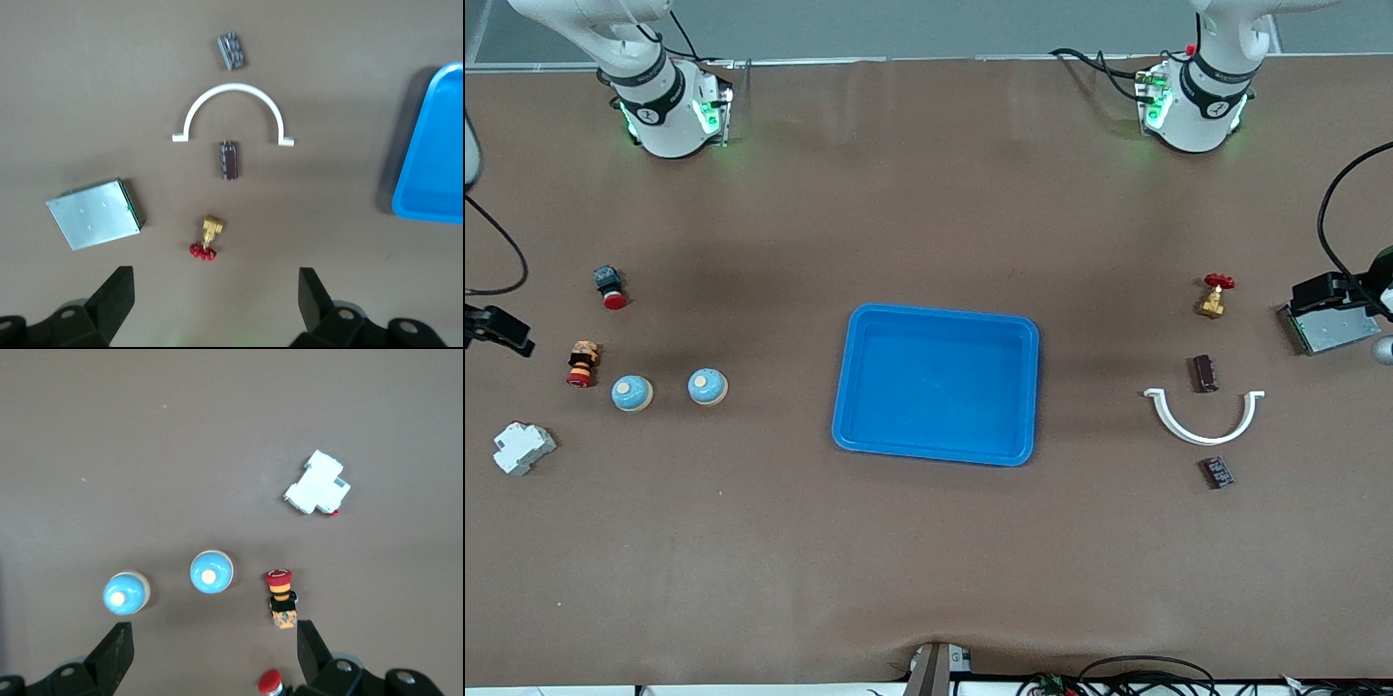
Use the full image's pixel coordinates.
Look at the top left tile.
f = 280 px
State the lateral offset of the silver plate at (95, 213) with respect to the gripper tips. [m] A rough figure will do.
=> 0.23 metres to the left or so.
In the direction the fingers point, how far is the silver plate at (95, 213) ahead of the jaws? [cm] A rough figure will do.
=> Estimated 31 centimetres.
